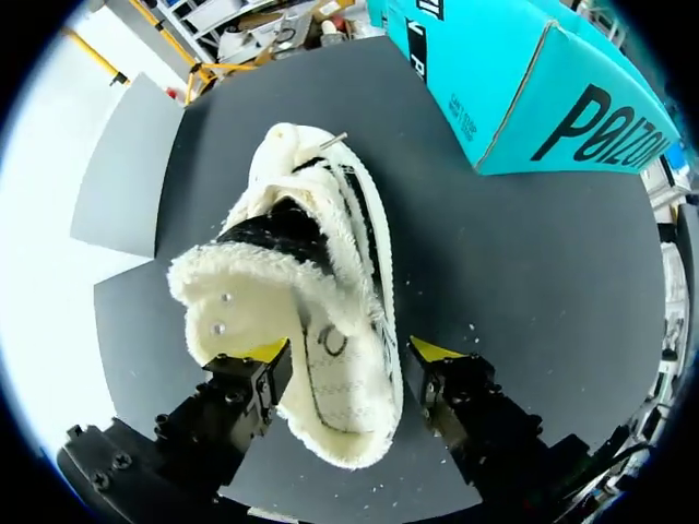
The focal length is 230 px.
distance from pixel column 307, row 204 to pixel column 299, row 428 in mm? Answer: 136 millimeters
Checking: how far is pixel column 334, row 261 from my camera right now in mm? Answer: 84 millimeters
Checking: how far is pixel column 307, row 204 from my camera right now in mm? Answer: 103 millimeters
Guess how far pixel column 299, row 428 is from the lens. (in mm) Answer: 118 millimeters
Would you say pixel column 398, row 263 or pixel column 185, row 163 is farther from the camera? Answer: pixel column 185, row 163
